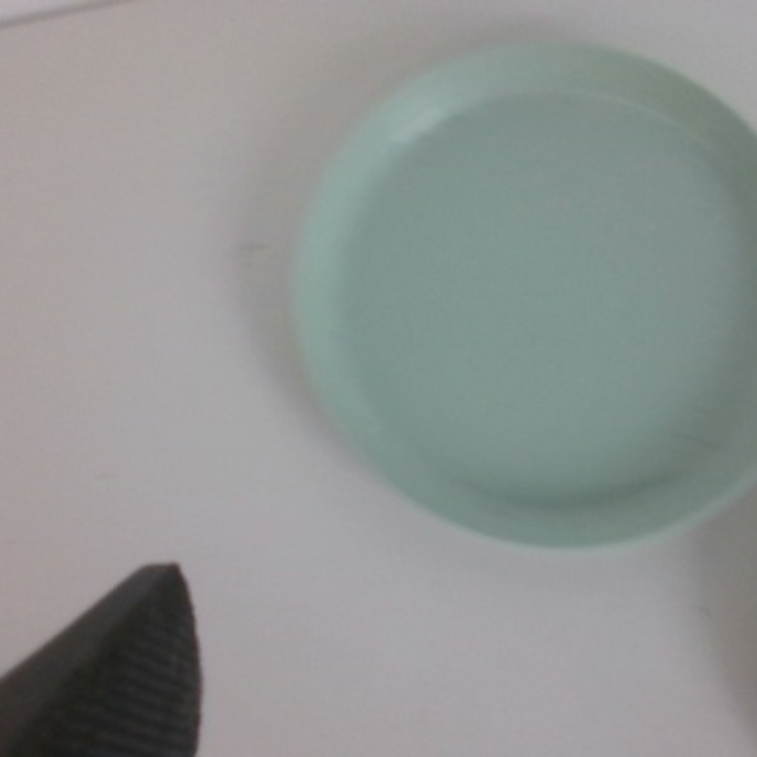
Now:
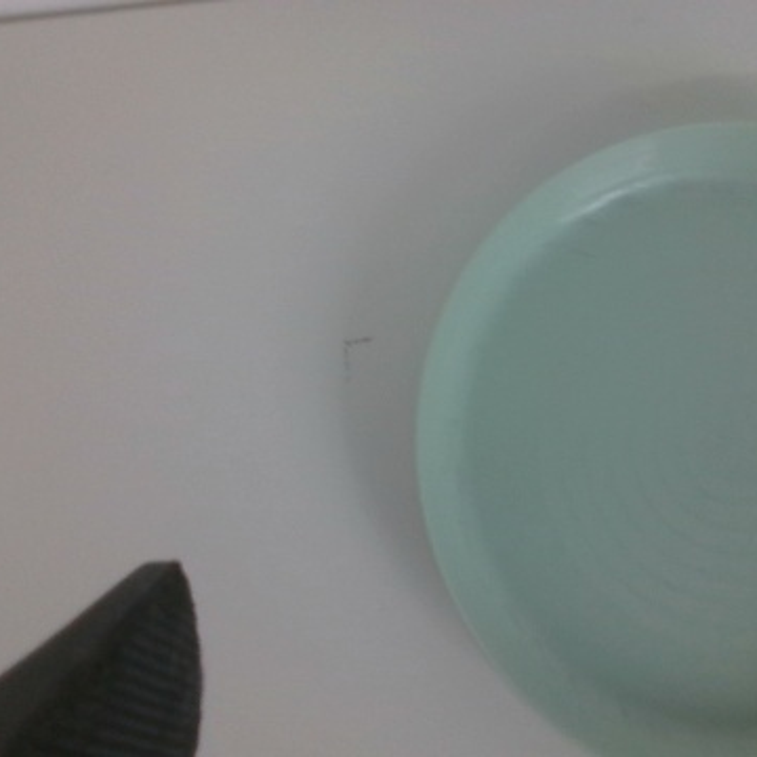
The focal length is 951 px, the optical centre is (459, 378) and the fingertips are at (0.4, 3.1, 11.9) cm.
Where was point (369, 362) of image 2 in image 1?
[264, 262]
